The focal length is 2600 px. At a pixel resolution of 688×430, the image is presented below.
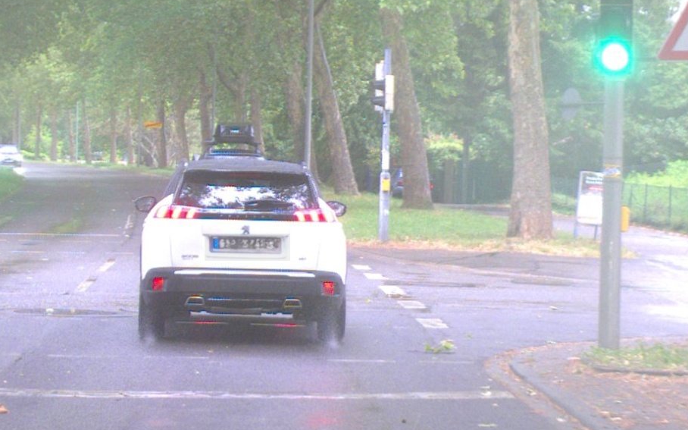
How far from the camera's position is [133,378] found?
59.0 feet

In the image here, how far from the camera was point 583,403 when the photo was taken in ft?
53.7

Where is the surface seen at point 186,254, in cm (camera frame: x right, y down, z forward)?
(-129, 32, 2126)

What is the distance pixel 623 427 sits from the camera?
1478 centimetres

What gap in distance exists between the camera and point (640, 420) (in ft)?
50.3

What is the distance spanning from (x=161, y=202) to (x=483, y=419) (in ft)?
28.2

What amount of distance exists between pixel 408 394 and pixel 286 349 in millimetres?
4177

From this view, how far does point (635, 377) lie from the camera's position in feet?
59.9

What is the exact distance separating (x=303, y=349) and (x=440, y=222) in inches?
1107

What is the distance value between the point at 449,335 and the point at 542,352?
1.21 metres

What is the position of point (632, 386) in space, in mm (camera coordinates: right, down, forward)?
(1956, 1158, 17649)

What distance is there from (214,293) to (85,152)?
61.4 inches

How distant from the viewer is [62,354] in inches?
792

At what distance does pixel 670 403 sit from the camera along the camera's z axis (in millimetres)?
16421

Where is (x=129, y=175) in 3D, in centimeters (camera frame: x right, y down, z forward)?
(-175, -32, 2118)

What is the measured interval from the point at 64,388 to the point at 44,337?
4307 millimetres

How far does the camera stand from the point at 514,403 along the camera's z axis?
1669cm

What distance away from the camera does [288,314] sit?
21.7 meters
